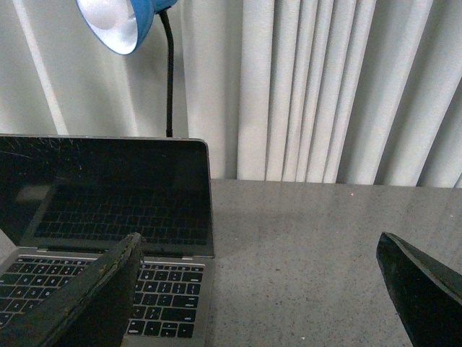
### Distance between end-effector fingertips and the blue desk lamp located at (120, 23)?
1) 238 millimetres
2) 368 millimetres
2)

